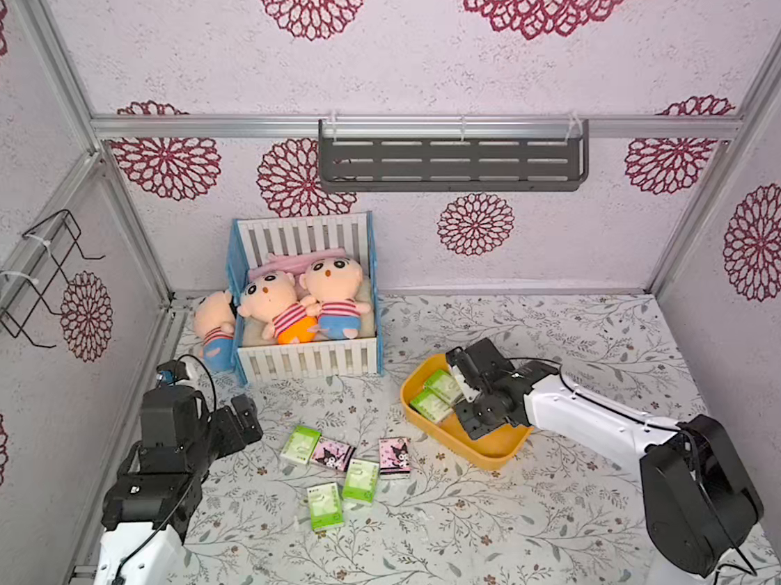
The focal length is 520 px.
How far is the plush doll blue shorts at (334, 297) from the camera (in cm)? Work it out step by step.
True size ≈ 16.9 cm
Opposite edges: (326, 256), (341, 338)
Size in the image = sqrt((341 - 326)^2 + (338 - 256)^2) = 83 px
Distance from the camera = focal length * true size / size in the image = 520 * 16.9 / 83 = 105.9 cm
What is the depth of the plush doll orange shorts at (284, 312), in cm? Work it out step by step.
True size ≈ 17.1 cm
Opposite edges: (254, 282), (313, 341)
Size in the image = sqrt((313 - 254)^2 + (341 - 282)^2) = 83 px
Distance from the camera = focal length * true size / size in the image = 520 * 17.1 / 83 = 107.1 cm
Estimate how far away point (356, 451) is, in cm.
96.8
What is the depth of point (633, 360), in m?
1.120
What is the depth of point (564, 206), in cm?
112.0
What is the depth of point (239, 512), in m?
0.903
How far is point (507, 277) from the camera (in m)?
1.275
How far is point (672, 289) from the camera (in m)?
1.238
